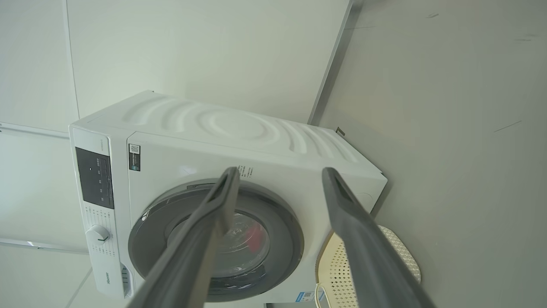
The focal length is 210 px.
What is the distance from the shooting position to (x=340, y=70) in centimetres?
104.0

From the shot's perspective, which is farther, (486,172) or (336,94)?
(336,94)

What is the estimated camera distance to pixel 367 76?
814 mm

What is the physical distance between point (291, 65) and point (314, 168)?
63.3 centimetres

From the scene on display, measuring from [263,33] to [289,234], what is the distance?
0.807m

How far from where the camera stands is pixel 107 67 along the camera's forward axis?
2.891ft

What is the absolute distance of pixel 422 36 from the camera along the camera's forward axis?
1.953 feet

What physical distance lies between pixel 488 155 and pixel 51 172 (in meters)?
1.758

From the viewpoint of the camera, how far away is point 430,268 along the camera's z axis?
42.6 cm

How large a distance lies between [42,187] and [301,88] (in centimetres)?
151.7

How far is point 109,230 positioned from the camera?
511 mm

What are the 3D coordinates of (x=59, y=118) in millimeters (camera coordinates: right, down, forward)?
(-997, -167, 952)

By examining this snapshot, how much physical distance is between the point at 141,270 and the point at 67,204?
1080 mm

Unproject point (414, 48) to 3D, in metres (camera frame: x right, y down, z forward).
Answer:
(0.402, -0.302, 0.615)

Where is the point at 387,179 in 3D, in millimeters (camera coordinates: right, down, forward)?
(330, 74, 606)

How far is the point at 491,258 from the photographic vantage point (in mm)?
328

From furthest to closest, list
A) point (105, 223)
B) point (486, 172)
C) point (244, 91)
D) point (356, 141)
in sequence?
point (244, 91) > point (356, 141) > point (105, 223) > point (486, 172)

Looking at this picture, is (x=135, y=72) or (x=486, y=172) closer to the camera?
(x=486, y=172)

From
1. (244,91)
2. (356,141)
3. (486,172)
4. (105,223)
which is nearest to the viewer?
(486,172)

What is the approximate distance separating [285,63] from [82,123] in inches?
31.02

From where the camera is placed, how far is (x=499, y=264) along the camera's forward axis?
0.316 metres

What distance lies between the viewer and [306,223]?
1.933 ft
